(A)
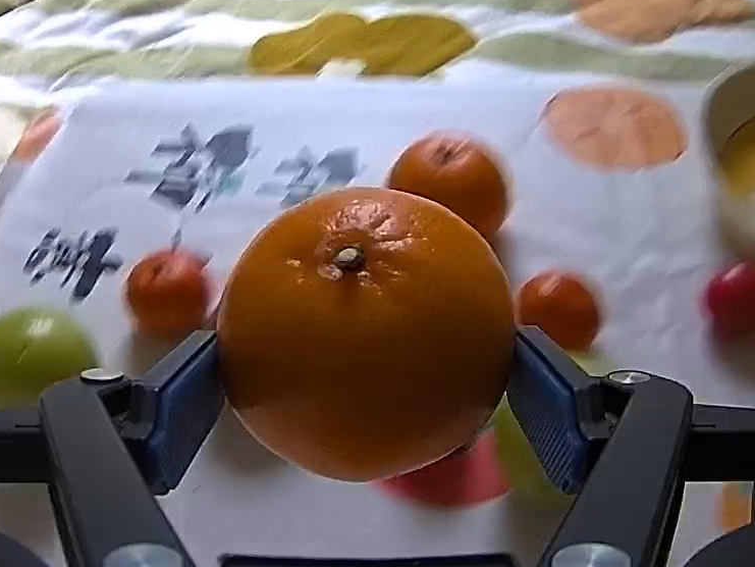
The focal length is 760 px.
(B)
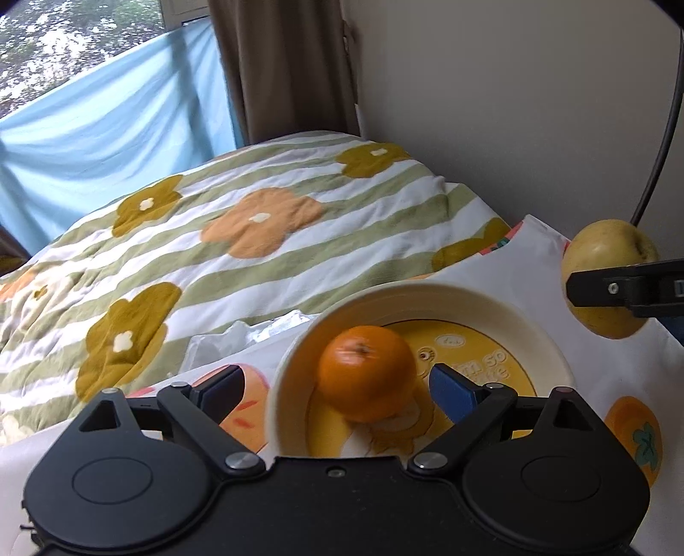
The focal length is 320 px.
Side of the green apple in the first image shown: left.
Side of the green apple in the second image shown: right.
